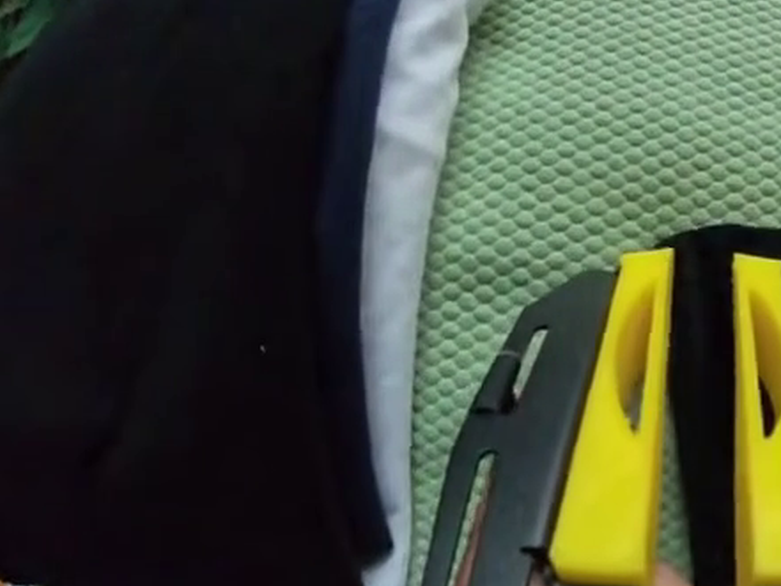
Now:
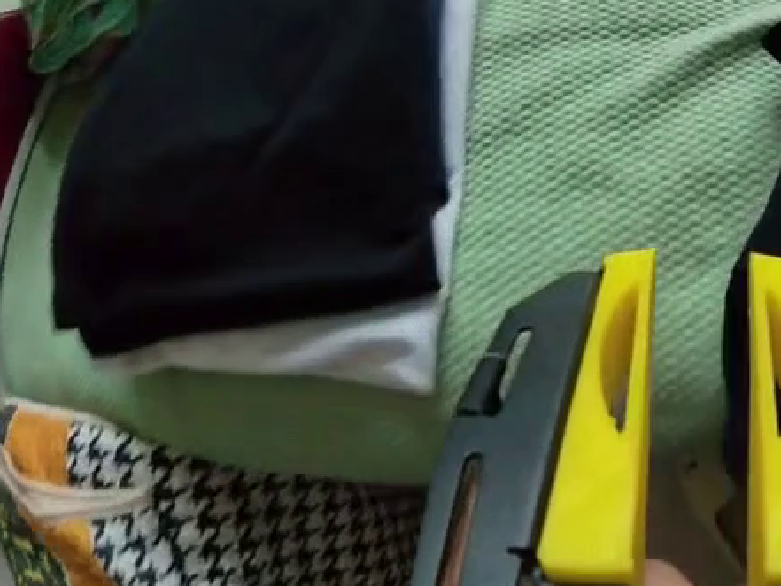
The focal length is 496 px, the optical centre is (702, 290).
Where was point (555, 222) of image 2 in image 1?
out of view
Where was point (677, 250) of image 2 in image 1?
out of view
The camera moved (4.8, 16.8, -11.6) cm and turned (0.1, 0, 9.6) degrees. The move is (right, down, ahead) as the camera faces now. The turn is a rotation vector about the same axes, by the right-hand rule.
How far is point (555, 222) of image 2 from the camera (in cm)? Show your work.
Same point in image 1: out of view, so can't triangulate
Depth ≈ 27.2 cm
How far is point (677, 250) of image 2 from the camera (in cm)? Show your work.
Same point in image 1: out of view, so can't triangulate
Depth ≈ 27.5 cm
